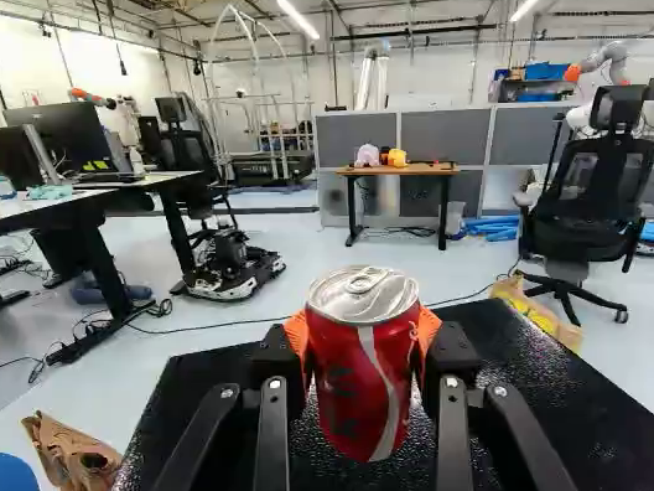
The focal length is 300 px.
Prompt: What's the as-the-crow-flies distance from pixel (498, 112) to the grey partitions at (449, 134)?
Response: 0.48 m.

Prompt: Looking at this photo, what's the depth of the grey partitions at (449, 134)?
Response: 2.73 m.

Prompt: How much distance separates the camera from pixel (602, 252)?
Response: 1.39 m.

